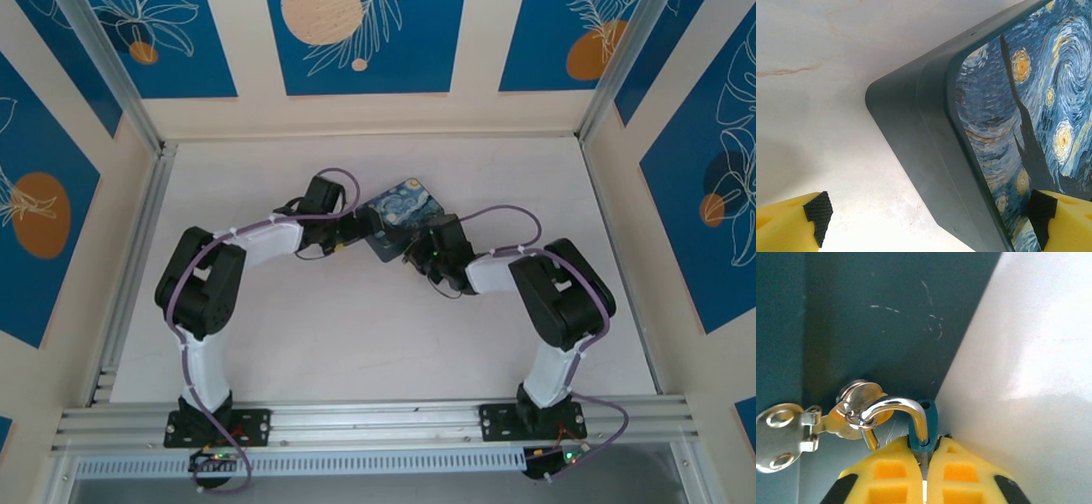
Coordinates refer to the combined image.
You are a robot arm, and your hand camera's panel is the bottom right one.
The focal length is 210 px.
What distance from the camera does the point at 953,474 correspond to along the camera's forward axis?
72 millimetres

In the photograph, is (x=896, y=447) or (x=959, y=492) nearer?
(x=959, y=492)

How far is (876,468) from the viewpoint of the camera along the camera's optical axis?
0.069 m

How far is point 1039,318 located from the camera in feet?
0.213

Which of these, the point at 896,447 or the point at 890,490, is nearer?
the point at 890,490

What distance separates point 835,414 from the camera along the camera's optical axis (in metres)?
0.073

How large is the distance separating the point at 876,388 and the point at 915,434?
0.080 ft

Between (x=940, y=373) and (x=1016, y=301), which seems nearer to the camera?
(x=1016, y=301)

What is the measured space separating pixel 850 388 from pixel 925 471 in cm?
4.3

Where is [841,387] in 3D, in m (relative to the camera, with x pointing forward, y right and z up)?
(0.074, -0.029, -0.003)

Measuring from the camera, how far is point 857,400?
7.4 centimetres

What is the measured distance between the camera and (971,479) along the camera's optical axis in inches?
2.76

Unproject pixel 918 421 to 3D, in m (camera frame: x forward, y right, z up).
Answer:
(0.076, -0.002, -0.016)

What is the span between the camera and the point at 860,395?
0.243 feet

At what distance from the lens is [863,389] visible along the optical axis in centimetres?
7.4
